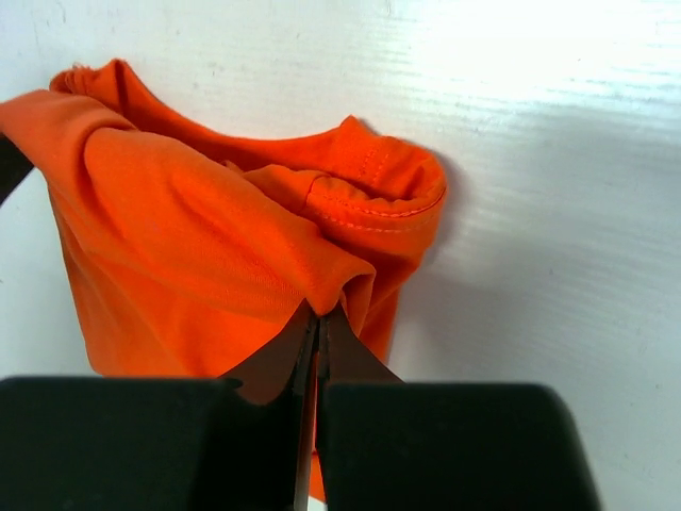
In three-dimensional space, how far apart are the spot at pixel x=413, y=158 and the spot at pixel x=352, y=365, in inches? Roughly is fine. 4 in
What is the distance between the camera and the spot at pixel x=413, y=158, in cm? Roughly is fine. 17 cm
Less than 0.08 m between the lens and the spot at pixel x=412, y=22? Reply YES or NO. NO
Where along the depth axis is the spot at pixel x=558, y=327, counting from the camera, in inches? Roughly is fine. 7 in
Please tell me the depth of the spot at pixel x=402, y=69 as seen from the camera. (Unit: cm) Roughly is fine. 17 cm
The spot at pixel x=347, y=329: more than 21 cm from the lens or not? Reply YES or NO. NO
